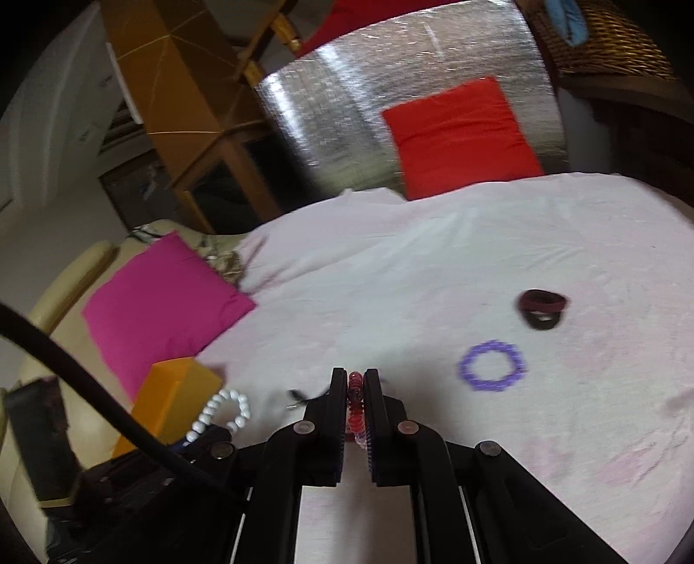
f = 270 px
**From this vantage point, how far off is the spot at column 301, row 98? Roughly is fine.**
Roughly 74 centimetres.

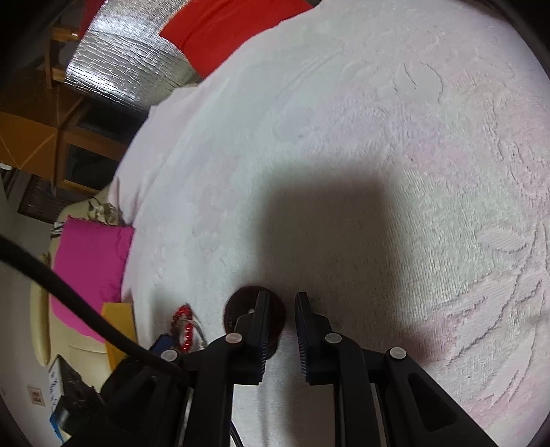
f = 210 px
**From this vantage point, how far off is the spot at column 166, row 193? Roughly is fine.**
Roughly 33 centimetres.

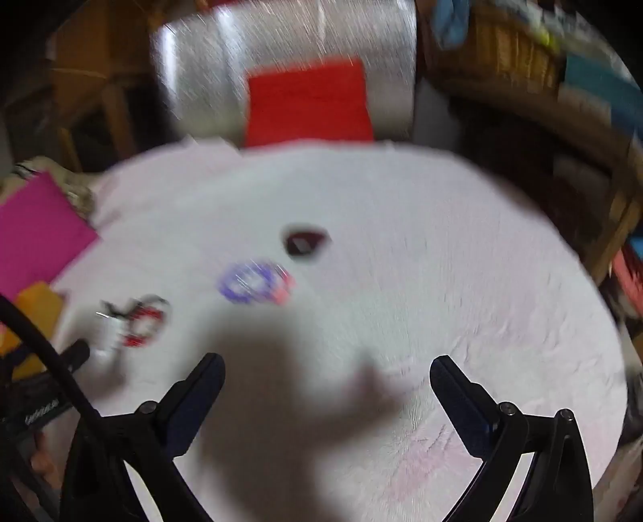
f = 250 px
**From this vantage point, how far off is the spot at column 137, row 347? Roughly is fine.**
Roughly 20 centimetres.

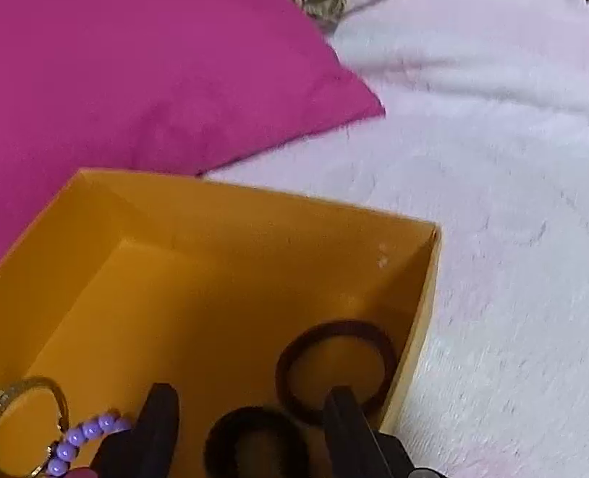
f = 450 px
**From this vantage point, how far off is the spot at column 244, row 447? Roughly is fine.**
Roughly 17 centimetres.

